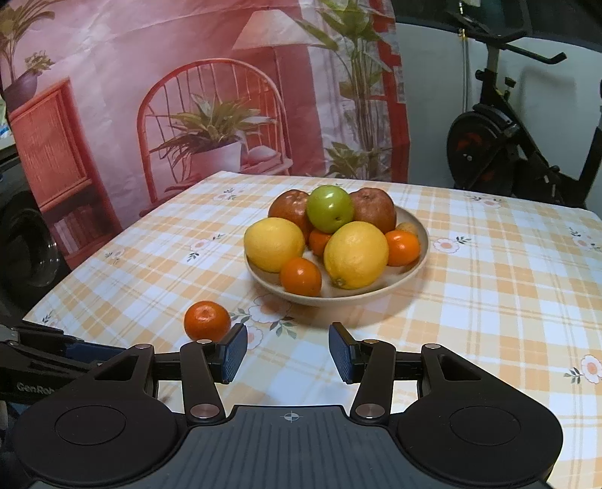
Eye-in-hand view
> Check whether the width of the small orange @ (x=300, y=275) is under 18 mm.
no
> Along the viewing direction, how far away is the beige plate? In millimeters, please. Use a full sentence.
From where the picture was taken, the beige plate is about 308 mm away.
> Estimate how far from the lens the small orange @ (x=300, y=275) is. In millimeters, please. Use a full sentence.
From the viewpoint of this photo, the small orange @ (x=300, y=275) is 240 mm away.
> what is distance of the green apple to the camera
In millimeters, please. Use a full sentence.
From the lens, the green apple is about 256 mm away.
